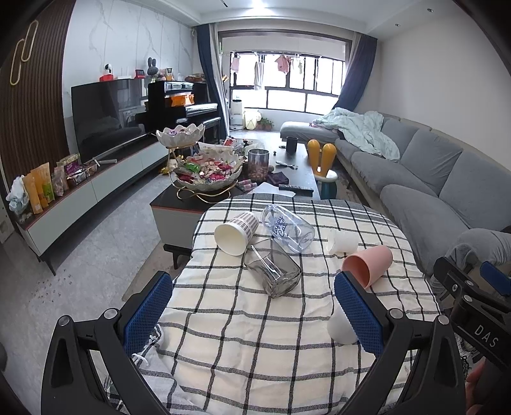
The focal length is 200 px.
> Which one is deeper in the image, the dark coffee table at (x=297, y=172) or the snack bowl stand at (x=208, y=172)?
the dark coffee table
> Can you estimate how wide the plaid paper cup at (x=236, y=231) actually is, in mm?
66 mm
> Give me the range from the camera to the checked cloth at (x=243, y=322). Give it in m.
0.280 m
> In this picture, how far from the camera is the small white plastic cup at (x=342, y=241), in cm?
39.3 cm
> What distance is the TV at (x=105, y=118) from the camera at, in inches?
51.3 in
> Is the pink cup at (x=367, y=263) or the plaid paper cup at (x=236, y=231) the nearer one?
the pink cup
